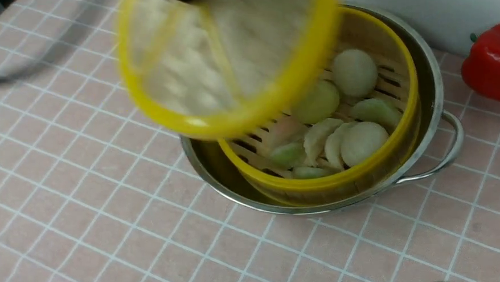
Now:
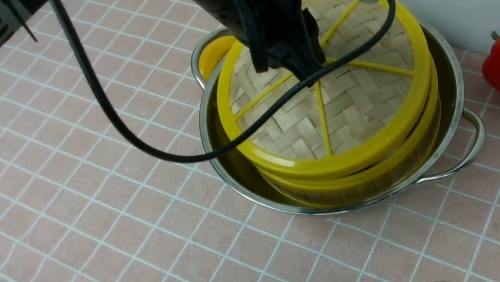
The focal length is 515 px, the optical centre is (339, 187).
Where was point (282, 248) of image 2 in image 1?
[263, 248]
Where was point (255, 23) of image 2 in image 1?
moved
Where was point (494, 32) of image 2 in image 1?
[472, 34]
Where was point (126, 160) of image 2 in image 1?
[104, 159]
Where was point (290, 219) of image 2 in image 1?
[271, 219]
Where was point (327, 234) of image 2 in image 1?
[308, 234]
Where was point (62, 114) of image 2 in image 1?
[38, 111]
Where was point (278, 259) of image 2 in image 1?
[259, 259]
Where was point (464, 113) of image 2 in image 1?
[443, 115]
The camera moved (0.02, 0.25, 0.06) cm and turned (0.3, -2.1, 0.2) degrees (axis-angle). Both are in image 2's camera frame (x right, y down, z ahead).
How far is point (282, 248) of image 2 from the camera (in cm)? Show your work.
Match in image 1: (263, 248)
Lens distortion: small
Corrected for the turn = (263, 248) rotated by (-0.3, 2.1, -0.2) degrees = (282, 251)
Parallax in y = 251 - 248 = 3 px, too small to triangulate
Depth by eye: about 54.5 cm
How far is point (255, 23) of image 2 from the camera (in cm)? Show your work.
Match in image 1: it moved, so can't triangulate
Depth by eye: about 37.1 cm
